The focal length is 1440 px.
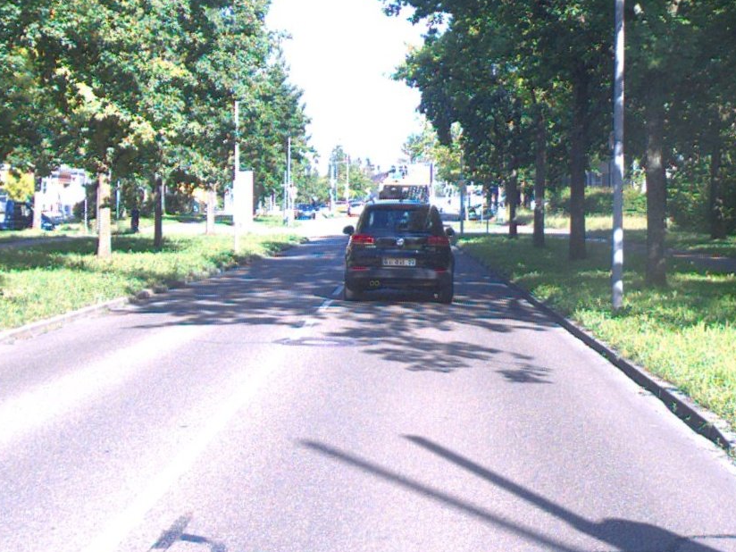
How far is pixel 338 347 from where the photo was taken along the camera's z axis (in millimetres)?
16855

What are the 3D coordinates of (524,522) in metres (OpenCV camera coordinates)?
(0.80, 1.20, 7.37)

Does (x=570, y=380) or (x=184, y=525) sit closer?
(x=184, y=525)

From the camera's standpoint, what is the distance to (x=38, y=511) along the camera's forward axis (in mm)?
7539

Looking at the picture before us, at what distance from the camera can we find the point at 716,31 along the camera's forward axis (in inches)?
984

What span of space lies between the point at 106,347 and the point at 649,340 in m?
6.61

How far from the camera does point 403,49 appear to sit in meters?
51.4

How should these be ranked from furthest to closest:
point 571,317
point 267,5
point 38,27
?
point 267,5, point 38,27, point 571,317

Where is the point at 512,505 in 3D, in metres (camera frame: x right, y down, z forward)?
(0.77, 1.16, 7.70)

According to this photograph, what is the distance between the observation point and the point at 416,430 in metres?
10.3

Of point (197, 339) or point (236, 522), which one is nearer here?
point (236, 522)

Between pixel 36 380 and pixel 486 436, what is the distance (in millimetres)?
5526

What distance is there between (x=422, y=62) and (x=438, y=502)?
40697mm

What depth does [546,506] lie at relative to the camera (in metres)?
7.80

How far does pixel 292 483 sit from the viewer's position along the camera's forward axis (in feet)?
27.4

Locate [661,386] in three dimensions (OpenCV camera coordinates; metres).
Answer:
(2.57, 0.92, 12.56)

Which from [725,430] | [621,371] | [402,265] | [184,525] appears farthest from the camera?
[402,265]

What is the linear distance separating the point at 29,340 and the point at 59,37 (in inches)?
337

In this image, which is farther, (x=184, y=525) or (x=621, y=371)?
(x=621, y=371)

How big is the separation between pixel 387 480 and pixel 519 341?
985 centimetres

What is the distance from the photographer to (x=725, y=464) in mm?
9202

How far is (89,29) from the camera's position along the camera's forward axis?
25.7 meters

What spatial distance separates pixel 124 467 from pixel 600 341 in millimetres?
9153
